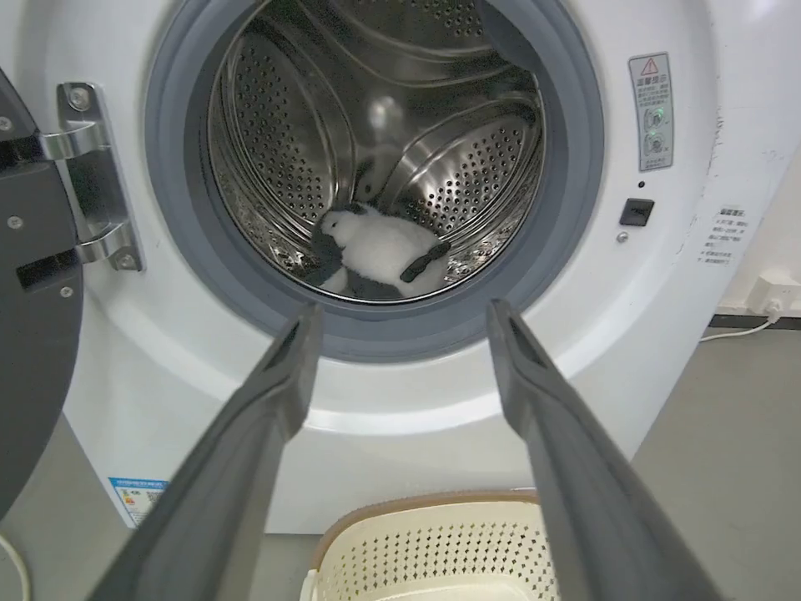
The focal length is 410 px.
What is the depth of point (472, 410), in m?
0.417
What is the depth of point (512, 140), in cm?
66.9
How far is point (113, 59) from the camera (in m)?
0.259
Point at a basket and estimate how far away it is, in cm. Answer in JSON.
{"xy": [441, 545], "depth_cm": 47.9}
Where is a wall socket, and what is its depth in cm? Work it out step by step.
Location: (775, 286)
Edges: (762, 314), (785, 271)
Apparent size = sqrt((785 - 762)^2 + (314 - 271)^2) = 49 px
Real size: about 12.1 cm
Distance = focal length * real size / apparent size = 410 * 12.1 / 49 = 101.2 cm
